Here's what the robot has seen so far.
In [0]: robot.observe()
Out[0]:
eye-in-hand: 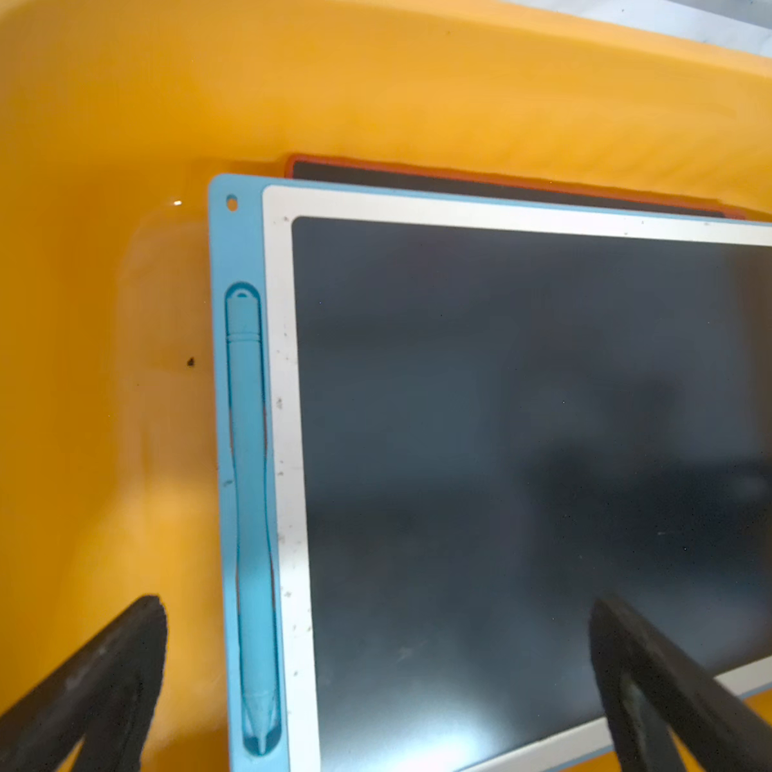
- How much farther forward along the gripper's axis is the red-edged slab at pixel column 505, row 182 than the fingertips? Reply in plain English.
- About 5.0 inches, forward only.
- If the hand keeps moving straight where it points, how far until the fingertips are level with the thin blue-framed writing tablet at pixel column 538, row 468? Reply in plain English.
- 2.5 inches in the pointing direction.
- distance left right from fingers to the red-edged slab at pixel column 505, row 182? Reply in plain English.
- Looks like 2.0 inches to the right.
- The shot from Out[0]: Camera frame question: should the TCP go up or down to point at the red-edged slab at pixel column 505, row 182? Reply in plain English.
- Nudge it up.
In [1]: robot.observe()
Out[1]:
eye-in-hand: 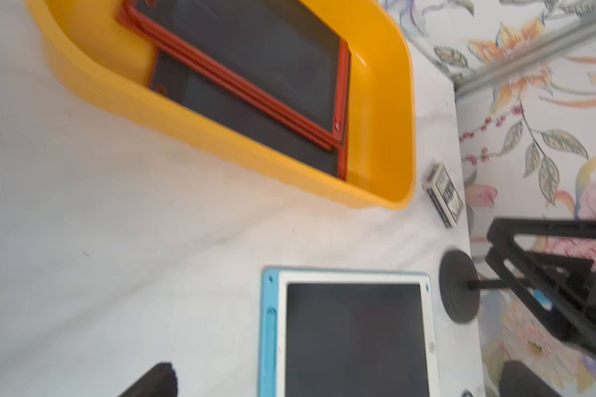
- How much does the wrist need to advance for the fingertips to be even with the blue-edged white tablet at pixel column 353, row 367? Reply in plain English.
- 6.9 inches forward.
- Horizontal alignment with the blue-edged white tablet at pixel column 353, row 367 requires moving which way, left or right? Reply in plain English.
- From what I can see, right.
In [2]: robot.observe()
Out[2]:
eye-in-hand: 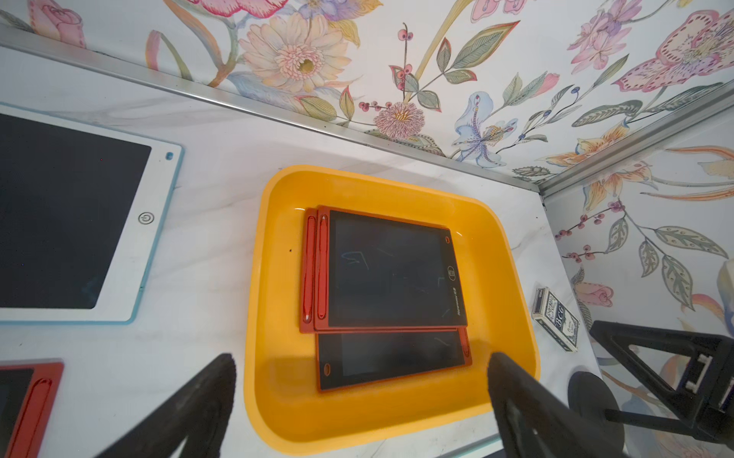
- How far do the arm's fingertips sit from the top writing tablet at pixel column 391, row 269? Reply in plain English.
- About 9.8 inches straight-line.
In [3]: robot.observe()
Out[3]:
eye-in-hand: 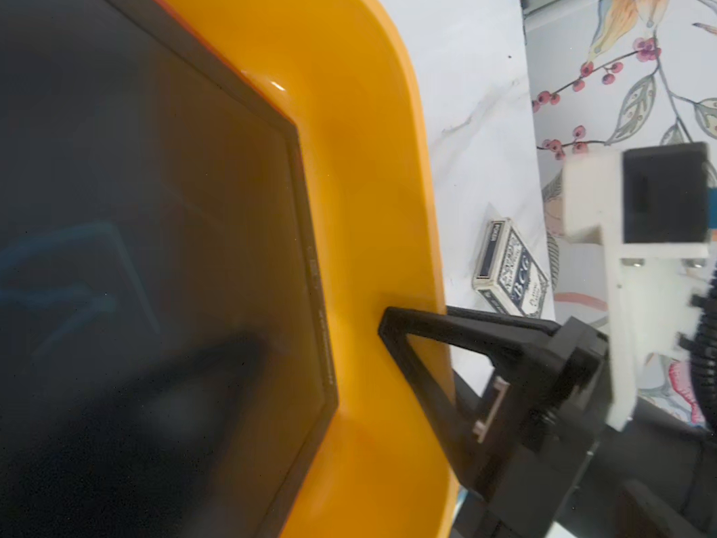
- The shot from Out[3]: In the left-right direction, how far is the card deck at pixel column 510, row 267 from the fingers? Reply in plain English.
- About 3.9 inches to the right.
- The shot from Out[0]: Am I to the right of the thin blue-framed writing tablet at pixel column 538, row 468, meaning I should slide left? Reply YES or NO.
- NO
